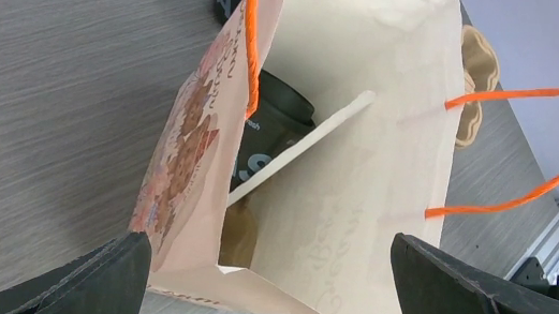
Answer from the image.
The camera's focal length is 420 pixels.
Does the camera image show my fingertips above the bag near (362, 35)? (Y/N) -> N
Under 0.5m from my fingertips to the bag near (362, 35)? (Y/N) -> Y
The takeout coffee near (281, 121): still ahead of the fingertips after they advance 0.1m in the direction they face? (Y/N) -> Y
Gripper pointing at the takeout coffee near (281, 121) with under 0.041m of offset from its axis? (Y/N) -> N
